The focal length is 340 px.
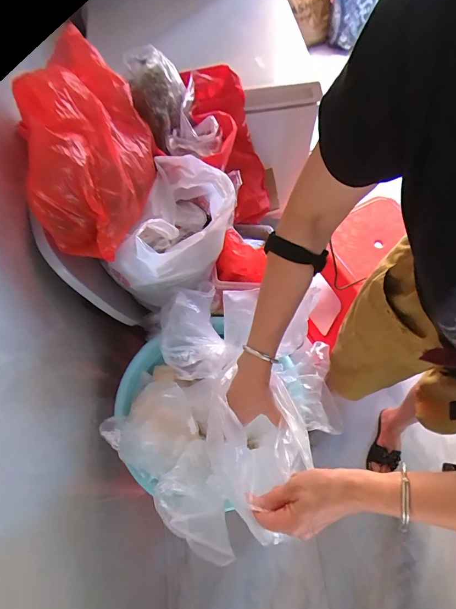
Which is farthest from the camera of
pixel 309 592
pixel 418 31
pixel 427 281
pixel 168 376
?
pixel 309 592

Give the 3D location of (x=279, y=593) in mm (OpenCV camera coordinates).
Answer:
(162, 900, 1026)

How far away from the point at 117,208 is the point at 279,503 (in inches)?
18.03

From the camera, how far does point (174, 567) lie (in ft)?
3.342

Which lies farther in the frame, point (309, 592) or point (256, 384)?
point (309, 592)

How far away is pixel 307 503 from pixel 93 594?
37.06 inches

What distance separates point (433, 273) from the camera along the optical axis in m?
0.284

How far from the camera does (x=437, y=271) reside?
278 mm

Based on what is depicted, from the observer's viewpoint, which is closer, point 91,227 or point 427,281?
point 427,281

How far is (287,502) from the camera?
36.4 cm

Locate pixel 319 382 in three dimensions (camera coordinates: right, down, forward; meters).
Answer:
(0.177, 0.152, 0.648)

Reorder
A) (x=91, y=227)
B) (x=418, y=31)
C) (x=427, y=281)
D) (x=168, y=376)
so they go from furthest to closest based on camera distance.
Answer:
(x=168, y=376)
(x=91, y=227)
(x=427, y=281)
(x=418, y=31)

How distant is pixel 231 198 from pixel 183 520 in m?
0.470

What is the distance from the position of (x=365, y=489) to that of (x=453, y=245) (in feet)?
0.785

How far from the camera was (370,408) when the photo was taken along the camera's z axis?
4.167ft

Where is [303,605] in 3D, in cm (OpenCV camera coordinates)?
(23.2, 92.2, 100.7)

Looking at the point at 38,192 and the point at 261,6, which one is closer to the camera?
the point at 38,192

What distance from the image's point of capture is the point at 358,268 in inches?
37.83

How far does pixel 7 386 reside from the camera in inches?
17.40

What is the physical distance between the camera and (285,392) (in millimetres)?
512

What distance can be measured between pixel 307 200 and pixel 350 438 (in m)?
1.144

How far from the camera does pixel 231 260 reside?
73.1cm

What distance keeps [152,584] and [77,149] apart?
115.9 cm
